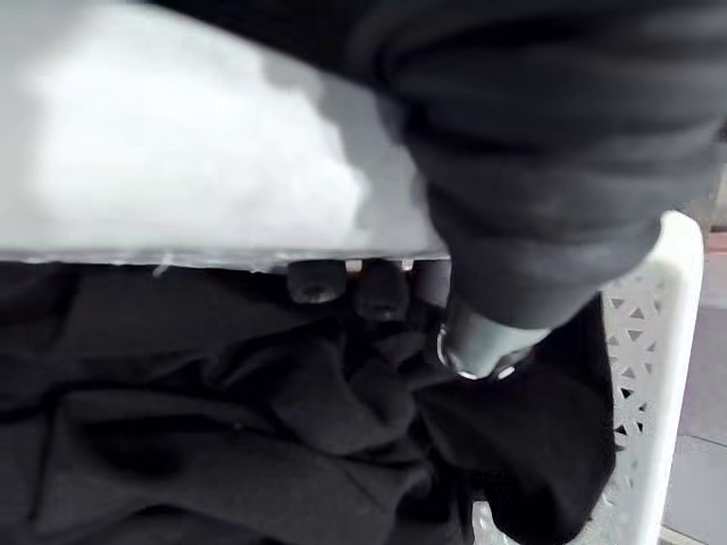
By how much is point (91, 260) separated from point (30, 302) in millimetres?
24

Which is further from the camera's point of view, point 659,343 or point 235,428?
point 659,343

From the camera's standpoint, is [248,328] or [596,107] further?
[248,328]

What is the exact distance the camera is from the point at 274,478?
89mm

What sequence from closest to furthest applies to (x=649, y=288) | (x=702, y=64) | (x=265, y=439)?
(x=702, y=64) → (x=265, y=439) → (x=649, y=288)

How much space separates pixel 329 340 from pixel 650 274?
0.118 m

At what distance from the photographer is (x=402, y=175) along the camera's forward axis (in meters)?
0.066

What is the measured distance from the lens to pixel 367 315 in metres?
0.092

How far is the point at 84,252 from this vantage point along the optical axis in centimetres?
5.9

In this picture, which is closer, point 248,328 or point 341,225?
point 341,225

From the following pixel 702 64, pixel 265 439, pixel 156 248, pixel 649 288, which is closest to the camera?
pixel 702 64

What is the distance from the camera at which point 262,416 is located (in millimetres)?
96

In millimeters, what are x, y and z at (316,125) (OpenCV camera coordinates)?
(-9, -26, 57)

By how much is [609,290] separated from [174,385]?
0.504 feet

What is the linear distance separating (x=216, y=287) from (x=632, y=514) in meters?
0.184

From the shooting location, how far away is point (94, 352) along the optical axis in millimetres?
82

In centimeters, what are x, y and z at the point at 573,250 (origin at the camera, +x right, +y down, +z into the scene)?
(3.3, -0.5, 5.5)

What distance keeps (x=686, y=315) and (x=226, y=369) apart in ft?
0.508

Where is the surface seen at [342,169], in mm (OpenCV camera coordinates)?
(-5, -21, 63)

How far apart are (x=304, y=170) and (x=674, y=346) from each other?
0.145 m

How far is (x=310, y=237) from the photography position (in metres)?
0.068

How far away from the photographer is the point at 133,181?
0.051m

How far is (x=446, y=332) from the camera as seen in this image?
0.092 m
